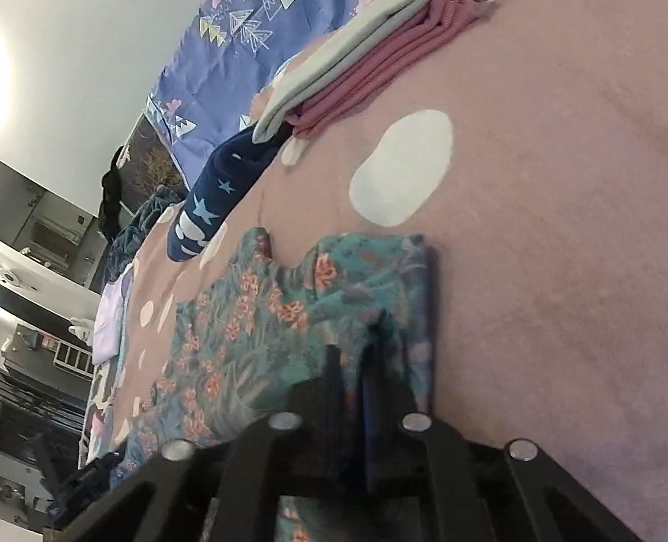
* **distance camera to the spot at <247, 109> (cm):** 97.1
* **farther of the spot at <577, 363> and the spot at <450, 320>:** spot at <450, 320>
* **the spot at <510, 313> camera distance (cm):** 9.2
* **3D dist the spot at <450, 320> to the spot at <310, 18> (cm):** 96.3
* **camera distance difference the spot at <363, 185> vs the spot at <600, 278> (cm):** 11.2
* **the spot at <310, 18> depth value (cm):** 75.6
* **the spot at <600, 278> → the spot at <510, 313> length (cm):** 2.9
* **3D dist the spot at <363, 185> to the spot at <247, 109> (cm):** 95.5
